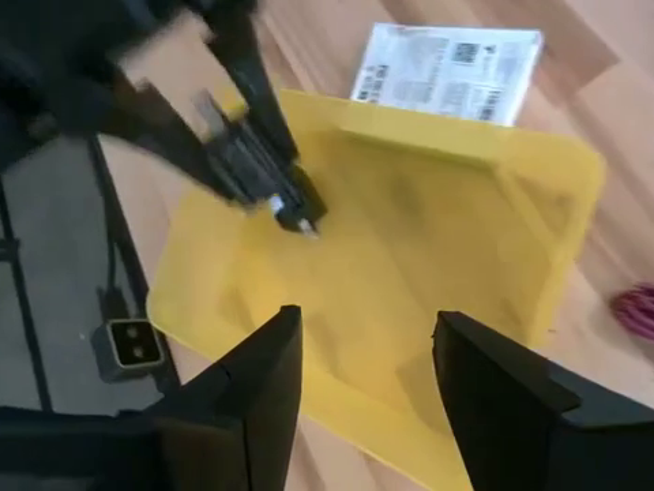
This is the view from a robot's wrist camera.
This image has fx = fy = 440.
Find the depth of pixel column 435, row 246. (in centimetres) Leave out the unit.
30.2

Where along the depth axis is the white printed label card at column 450, row 75, counting from the camera? (in centimetres) Leave out the unit.
29.7

How do pixel column 497, row 370 and pixel column 597, row 239 compare, which is closer to the camera?
pixel column 497, row 370

